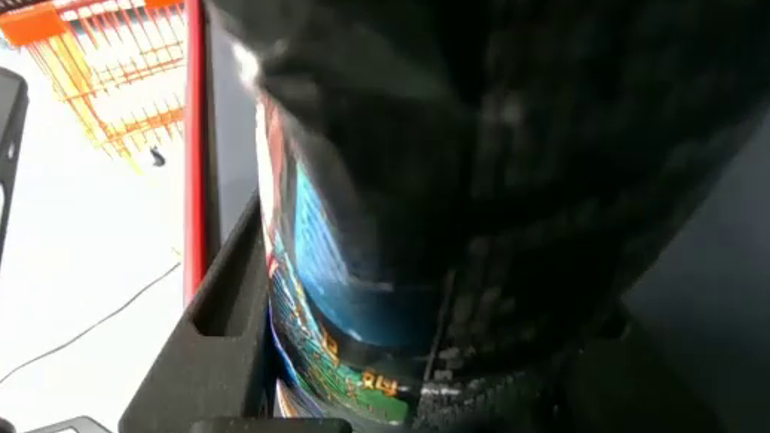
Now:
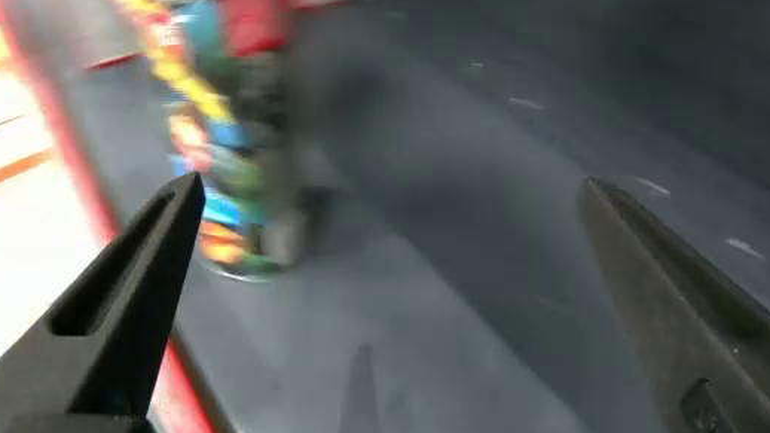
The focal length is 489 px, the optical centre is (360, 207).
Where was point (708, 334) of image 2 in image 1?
on the gripper
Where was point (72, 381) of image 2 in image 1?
on the gripper
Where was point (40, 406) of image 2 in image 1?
on the gripper
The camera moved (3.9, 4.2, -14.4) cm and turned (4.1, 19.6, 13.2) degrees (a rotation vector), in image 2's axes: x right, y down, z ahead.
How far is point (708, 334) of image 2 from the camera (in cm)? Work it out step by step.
In image 1: it moves with the camera, so can't triangulate
Estimated depth ≈ 7.7 cm
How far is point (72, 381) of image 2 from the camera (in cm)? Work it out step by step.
In image 1: it moves with the camera, so can't triangulate
Estimated depth ≈ 6.7 cm
